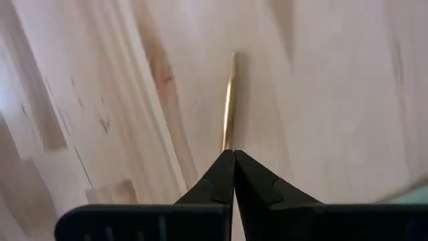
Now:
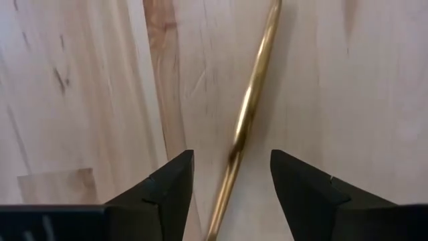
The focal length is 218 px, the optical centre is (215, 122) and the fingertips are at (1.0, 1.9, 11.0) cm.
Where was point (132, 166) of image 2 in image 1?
[157, 175]
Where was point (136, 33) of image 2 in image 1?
[148, 87]
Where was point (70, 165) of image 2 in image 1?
[116, 178]
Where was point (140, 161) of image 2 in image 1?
[162, 171]
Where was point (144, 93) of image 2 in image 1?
[158, 125]
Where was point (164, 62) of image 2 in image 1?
[168, 103]
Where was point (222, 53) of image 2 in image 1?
[205, 91]
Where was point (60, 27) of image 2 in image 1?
[100, 92]
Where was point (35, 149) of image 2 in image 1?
[93, 171]
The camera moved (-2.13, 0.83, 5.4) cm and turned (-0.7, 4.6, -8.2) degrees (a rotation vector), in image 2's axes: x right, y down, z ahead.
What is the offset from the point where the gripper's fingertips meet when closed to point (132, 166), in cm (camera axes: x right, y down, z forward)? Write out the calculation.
Same point in image 1: (157, 175)
Lens distortion: small
With the camera's turn undone = (157, 175) rotated by (0.7, -4.6, 8.2) degrees = (131, 163)
Disparity in y = 163 − 166 = -3 px, too small to triangulate
Depth ≈ 12.3 cm
Right of the camera = (x − centre x) × depth ÷ focal length = (132 − 215) × 12.3 ÷ 218 = -4.7 cm
Down from the camera = (y − centre y) × depth ÷ focal length = (166 − 122) × 12.3 ÷ 218 = 2.5 cm
Offset = (right, down, depth) − fingertips = (-4.7, 2.5, 12.3) − (1.0, 1.9, 11.0) = (-5.7, 0.6, 1.3) cm
Between the fingers? no
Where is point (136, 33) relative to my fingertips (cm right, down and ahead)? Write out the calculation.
Same point in image 1: (148, 87)
Lens distortion: small
With the camera's turn undone = (148, 87) rotated by (0.7, -4.6, 8.2) degrees = (134, 73)
Disparity in y = 73 − 33 = 40 px
Pixels from centre = 73 − 122 = -49 px
Depth = (focal length × move down − pixels from centre × move ahead) ÷ disparity = (218 × 0.83 − (-49) × 5.4) ÷ 40 = (180.94 − (-264.6)) ÷ 40 = 445.54 ÷ 40 = 11.1 cm
Right of the camera = (x − centre x) × depth ÷ focal length = (136 − 215) × 11.1 ÷ 218 = -4.0 cm
Down from the camera = (y − centre y) × depth ÷ focal length = (33 − 122) × 11.1 ÷ 218 = -4.5 cm
Offset = (right, down, depth) − fingertips = (-4.0, -4.5, 11.1) − (1.0, 1.9, 11.0) = (-5.0, -6.4, 0.1) cm
Between the fingers? no
